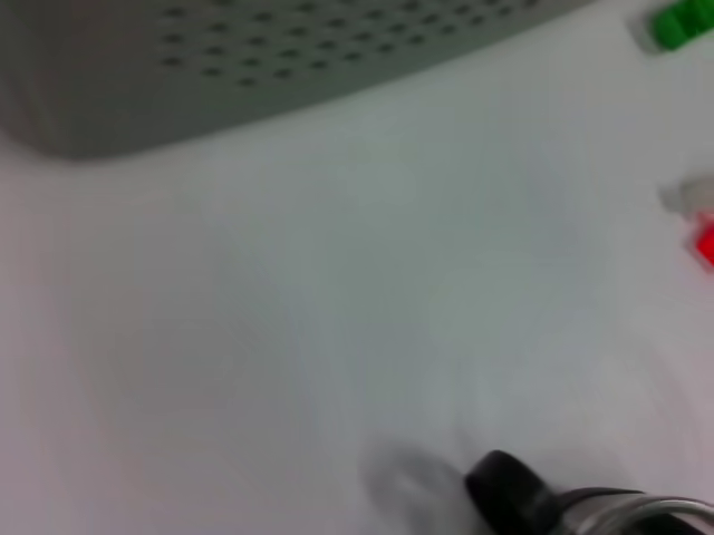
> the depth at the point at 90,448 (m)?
0.192
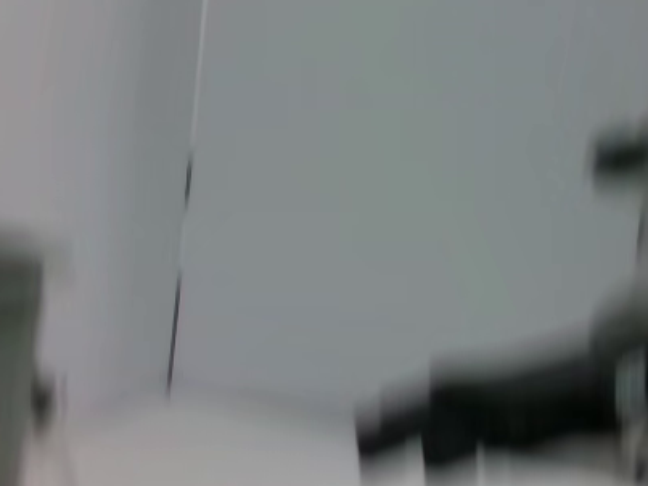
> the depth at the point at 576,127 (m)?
0.800
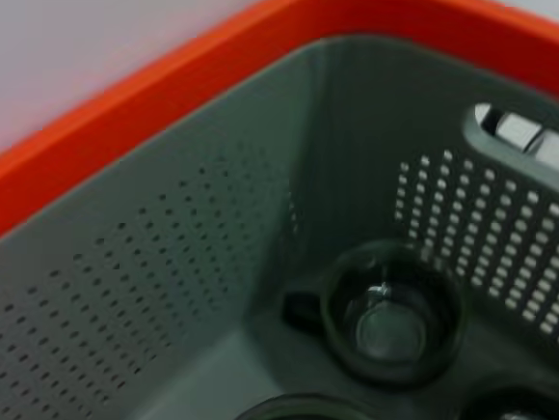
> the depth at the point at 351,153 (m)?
0.300
